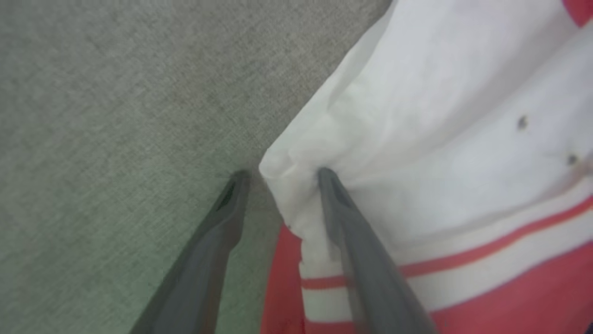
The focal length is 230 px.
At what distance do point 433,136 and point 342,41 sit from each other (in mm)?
58

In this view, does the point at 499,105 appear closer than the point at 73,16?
No

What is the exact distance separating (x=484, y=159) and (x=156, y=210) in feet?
0.474

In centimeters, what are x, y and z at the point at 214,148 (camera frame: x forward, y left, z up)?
(9.0, 3.2, 0.5)

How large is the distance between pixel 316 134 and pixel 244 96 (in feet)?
0.106

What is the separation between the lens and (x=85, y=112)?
84 mm

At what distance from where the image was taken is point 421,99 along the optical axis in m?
0.098

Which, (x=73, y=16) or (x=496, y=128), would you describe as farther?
(x=496, y=128)

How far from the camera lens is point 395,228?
9.9 cm

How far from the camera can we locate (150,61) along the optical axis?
0.085 meters

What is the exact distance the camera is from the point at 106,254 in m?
0.088

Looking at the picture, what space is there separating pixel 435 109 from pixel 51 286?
178 millimetres

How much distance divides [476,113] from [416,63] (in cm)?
3.8

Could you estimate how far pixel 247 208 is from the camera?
9.4 cm

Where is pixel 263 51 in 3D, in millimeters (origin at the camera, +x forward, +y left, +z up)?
(90, 12, 43)

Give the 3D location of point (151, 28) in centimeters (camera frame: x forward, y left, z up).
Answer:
(8.5, 5.4, 5.0)

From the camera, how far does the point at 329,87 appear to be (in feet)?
0.308

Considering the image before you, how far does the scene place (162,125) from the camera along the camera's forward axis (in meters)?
0.087

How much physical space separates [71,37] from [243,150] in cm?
7.8

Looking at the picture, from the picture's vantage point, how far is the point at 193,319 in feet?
0.174
